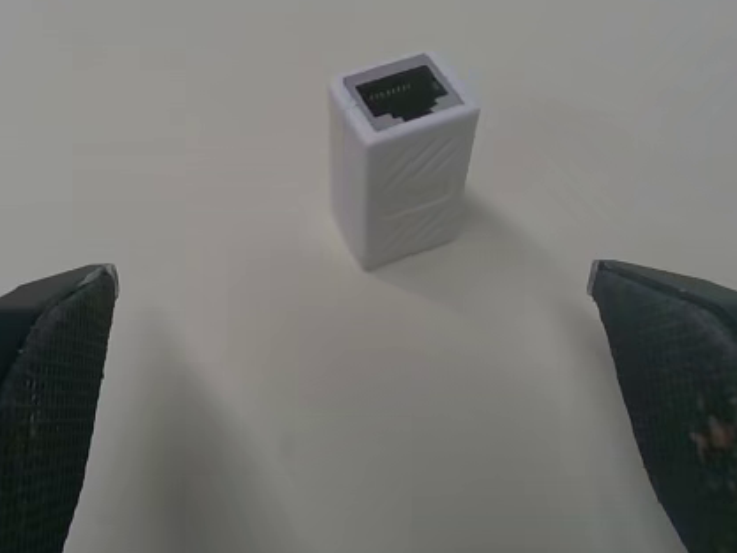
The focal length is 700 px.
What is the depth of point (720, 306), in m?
0.073
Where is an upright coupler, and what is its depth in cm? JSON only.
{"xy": [403, 158], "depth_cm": 10.5}
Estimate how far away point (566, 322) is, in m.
0.115
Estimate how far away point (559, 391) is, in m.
0.107
